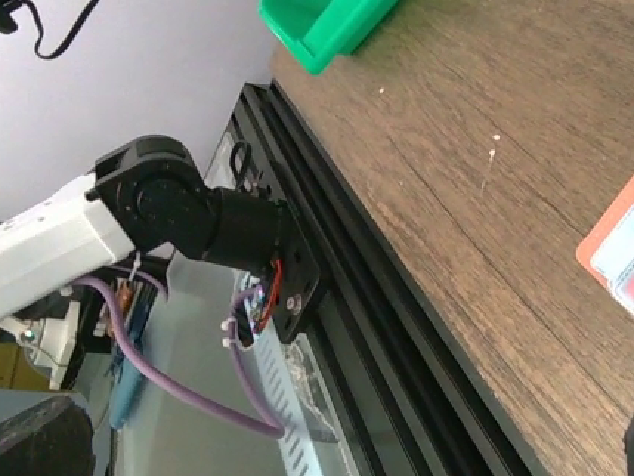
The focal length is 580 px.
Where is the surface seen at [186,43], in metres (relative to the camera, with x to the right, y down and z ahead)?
(-0.155, -0.233, 0.692)

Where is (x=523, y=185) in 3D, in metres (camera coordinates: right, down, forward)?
(0.098, -0.025, 0.268)

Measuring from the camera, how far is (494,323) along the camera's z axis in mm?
265

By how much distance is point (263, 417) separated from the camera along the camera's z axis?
0.443m

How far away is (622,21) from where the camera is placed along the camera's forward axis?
238mm

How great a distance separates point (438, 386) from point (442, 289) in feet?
0.166

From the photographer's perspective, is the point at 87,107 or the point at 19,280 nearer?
the point at 19,280

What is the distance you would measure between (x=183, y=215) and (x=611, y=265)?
30.2 centimetres

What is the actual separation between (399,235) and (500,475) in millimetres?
150

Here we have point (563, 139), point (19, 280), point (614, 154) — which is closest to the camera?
point (614, 154)

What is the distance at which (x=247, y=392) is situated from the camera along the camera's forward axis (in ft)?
1.555

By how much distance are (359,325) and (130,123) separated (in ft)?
1.605

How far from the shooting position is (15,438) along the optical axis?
81 mm

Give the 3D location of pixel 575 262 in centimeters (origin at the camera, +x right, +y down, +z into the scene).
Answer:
(10.7, 1.0, 23.3)

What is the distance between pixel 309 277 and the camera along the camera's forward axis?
1.372 ft

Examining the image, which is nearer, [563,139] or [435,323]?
[563,139]

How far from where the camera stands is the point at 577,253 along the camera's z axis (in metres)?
0.225

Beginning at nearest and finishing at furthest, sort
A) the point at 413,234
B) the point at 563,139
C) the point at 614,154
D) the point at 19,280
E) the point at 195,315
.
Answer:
the point at 614,154 → the point at 563,139 → the point at 413,234 → the point at 19,280 → the point at 195,315

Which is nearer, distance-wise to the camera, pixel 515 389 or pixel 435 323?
pixel 515 389

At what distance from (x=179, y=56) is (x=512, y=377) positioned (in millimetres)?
585

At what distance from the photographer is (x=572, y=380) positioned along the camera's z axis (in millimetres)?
222

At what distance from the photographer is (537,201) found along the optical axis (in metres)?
0.259

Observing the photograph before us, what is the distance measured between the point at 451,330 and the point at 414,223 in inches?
2.93
